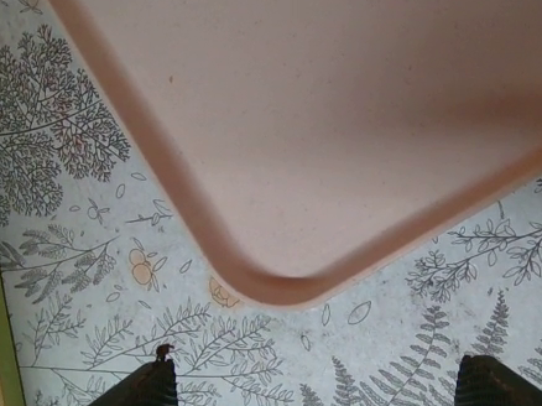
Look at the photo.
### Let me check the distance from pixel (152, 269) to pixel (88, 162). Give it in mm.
The segment joining pixel (152, 269) and pixel (88, 162) has a length of 56 millimetres.

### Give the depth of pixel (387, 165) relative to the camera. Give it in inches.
From the viewpoint of this photo, pixel (387, 165) is 6.4 inches away.

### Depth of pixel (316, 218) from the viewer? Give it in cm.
Relative to the camera, pixel (316, 218) sits at a depth of 17.6 centimetres.

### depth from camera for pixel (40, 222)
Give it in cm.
The camera sees pixel (40, 222) at a depth of 24.1 centimetres.

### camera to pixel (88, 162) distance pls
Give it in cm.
Seen from the camera, pixel (88, 162) lies at a depth of 22.3 centimetres.

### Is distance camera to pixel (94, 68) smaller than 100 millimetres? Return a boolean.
False

